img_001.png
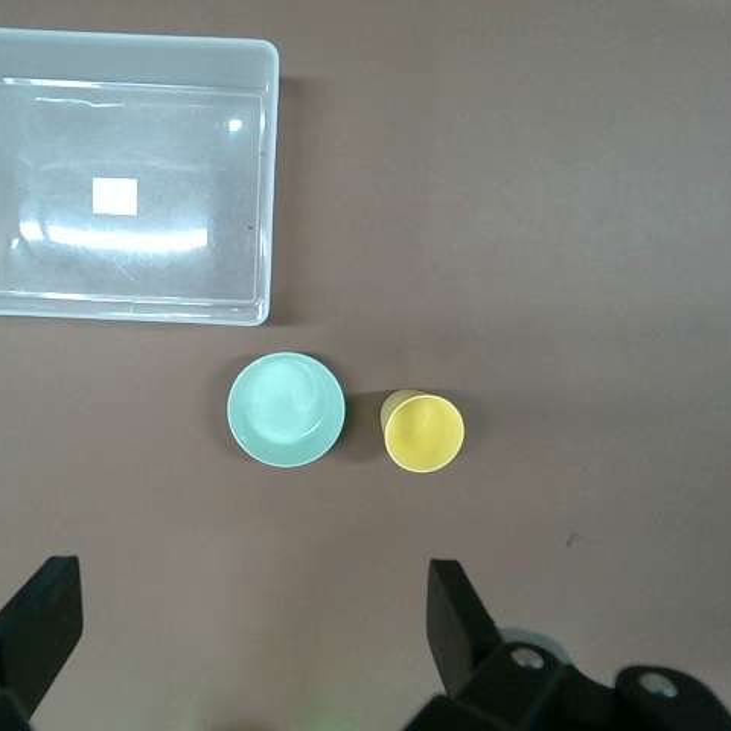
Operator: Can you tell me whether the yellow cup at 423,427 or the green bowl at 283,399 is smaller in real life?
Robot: The yellow cup.
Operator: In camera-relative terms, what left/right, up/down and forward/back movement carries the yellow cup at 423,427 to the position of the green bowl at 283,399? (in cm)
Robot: 14.2 centimetres to the left, then 2.6 centimetres up, then 4.5 centimetres forward.
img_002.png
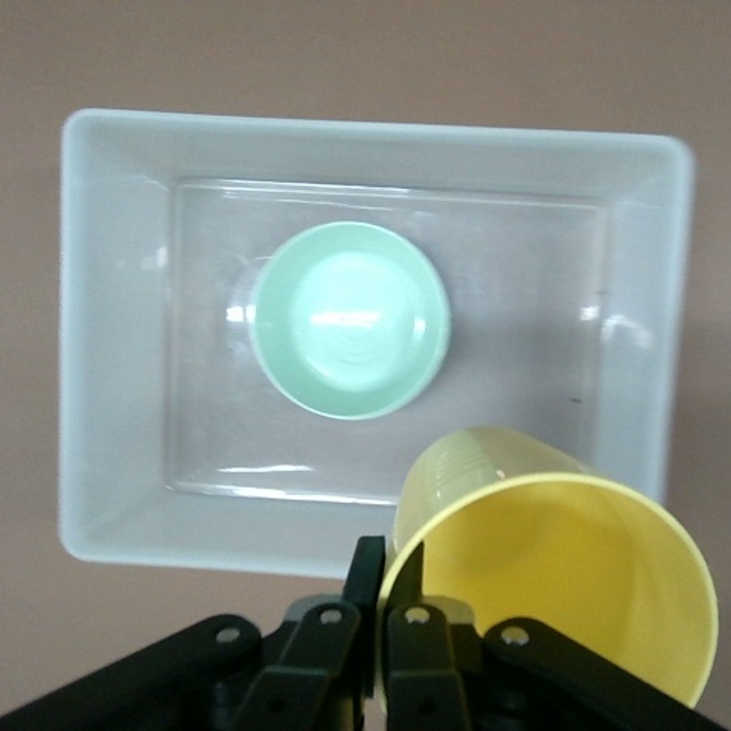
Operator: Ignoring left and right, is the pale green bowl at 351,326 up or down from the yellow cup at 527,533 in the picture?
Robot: Up.
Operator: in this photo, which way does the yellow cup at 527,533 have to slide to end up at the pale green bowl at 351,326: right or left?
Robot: Left.
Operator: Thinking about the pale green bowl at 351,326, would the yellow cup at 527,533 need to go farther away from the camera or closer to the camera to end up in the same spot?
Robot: Farther.
